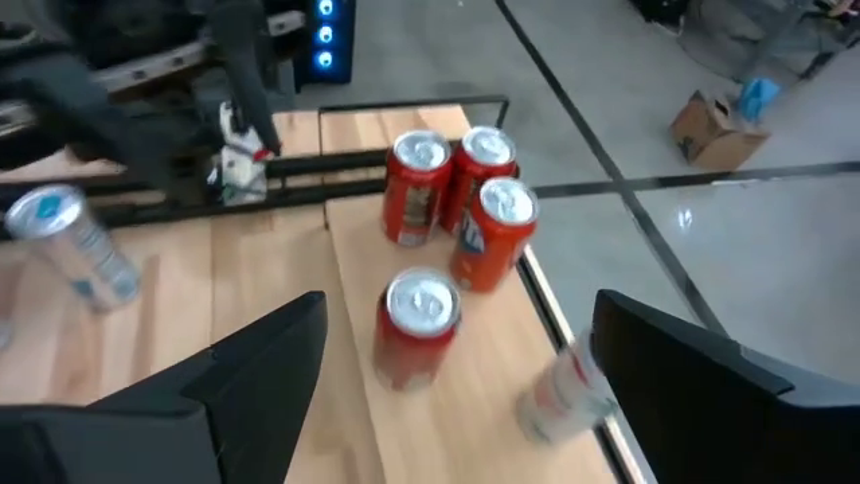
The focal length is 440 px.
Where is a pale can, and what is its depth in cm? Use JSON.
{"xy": [565, 391], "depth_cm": 31.1}
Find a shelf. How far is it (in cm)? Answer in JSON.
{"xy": [356, 288], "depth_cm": 45.7}
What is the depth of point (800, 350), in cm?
156.0
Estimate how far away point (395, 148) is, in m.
0.416
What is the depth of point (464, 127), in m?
0.705
